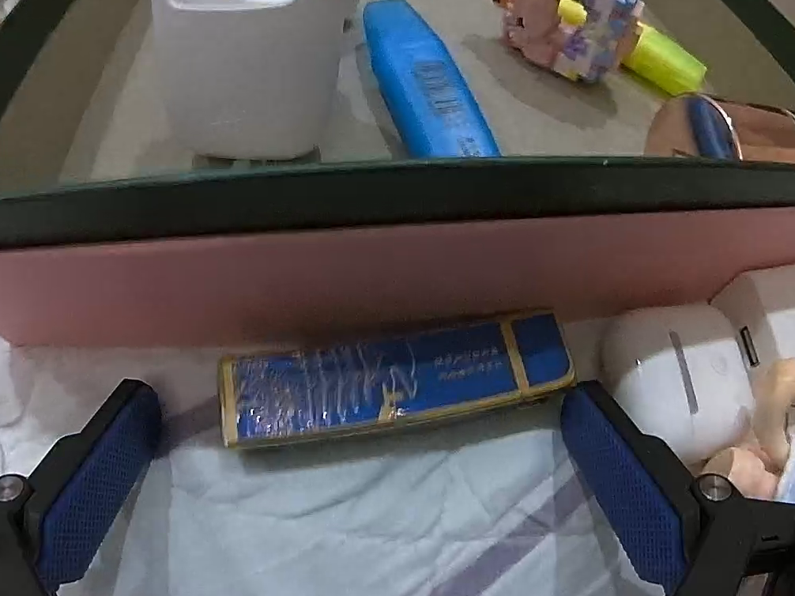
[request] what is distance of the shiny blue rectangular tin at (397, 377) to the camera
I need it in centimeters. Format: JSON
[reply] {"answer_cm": 9.9}
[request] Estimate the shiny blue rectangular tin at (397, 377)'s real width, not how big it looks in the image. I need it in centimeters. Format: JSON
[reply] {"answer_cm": 2.1}
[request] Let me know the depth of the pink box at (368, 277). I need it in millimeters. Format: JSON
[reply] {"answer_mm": 90}
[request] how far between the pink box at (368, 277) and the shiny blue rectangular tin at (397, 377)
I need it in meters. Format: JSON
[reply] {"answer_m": 0.025}
